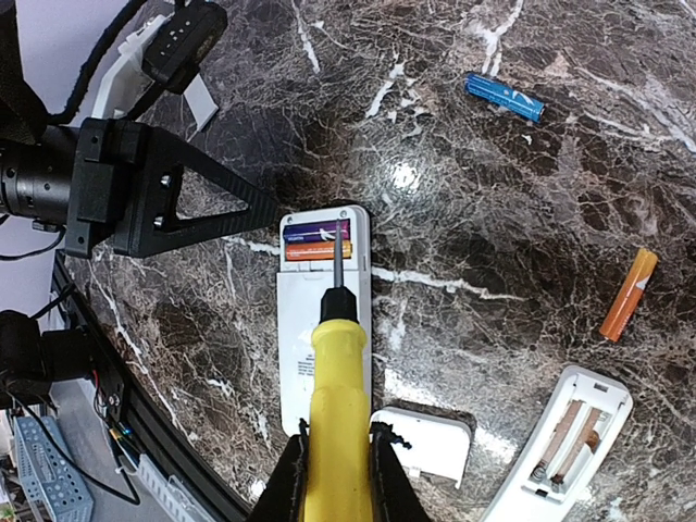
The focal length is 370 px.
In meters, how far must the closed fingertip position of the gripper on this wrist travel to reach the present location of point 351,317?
0.04

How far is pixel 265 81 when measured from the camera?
24.8 cm

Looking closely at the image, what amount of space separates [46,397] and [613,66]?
2.814 feet

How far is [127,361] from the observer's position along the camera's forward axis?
0.35 m

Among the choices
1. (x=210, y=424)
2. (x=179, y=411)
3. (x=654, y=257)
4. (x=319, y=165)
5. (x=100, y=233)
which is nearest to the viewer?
(x=654, y=257)

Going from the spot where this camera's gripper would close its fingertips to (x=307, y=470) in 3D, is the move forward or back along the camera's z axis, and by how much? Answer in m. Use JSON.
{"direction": "back", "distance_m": 0.017}

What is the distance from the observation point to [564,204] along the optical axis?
0.496 ft

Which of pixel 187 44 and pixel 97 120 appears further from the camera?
pixel 187 44

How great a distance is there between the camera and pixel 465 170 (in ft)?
0.58

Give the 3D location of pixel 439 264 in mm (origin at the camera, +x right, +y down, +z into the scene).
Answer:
(52, 2, 184)

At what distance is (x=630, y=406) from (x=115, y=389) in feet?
1.45

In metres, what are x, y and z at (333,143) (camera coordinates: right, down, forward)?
(-0.003, -0.072, 0.217)

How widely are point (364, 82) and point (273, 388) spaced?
205 mm

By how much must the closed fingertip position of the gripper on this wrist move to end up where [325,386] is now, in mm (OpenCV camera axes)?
(-4, -17, 8)

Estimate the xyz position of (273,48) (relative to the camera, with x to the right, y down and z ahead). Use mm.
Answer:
(-48, -161, 247)

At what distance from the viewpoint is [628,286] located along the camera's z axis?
5.08 inches

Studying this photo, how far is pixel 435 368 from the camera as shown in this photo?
0.601ft

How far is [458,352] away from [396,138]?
119mm

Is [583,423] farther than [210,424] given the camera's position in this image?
No

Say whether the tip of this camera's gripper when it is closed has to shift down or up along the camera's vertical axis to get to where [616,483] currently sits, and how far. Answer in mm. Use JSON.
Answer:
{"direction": "down", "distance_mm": 60}

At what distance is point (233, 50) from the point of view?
0.888ft

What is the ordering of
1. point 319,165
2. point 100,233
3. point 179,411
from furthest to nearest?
point 179,411 → point 319,165 → point 100,233

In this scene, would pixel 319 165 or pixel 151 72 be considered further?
pixel 319 165

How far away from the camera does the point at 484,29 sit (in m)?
0.17

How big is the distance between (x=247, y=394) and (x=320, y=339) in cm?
16.2

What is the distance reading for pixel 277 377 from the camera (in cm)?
23.6

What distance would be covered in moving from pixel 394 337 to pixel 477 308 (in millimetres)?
48
